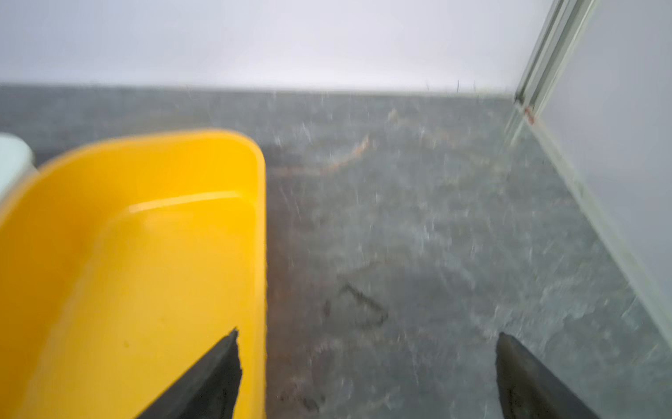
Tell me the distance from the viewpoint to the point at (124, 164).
26.3 centimeters
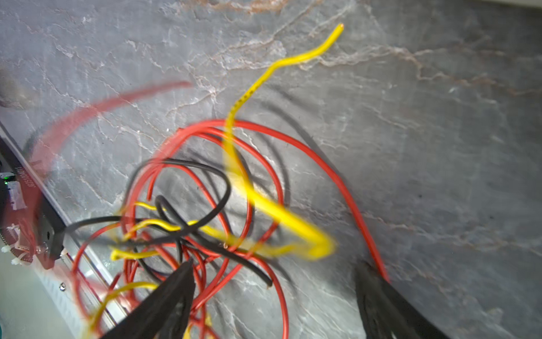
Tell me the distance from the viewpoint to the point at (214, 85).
11.9 centimeters
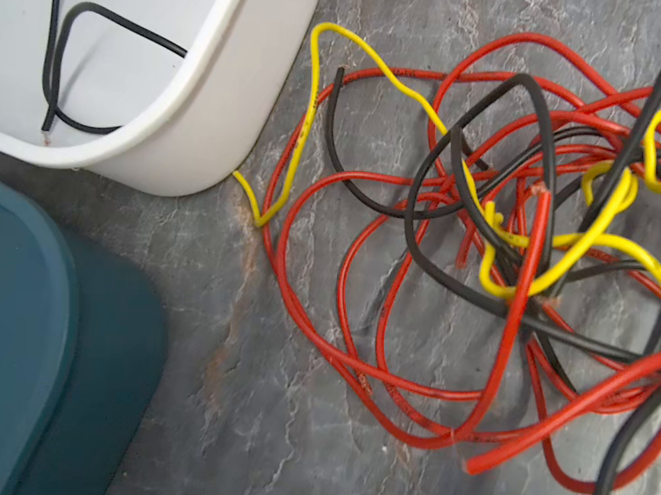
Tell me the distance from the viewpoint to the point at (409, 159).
20.7 centimeters
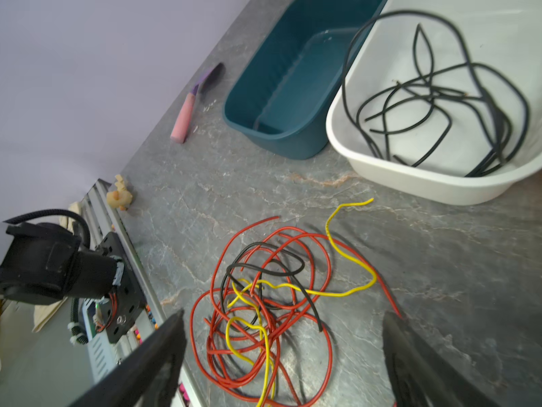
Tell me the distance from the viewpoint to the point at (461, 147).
20.6 centimeters
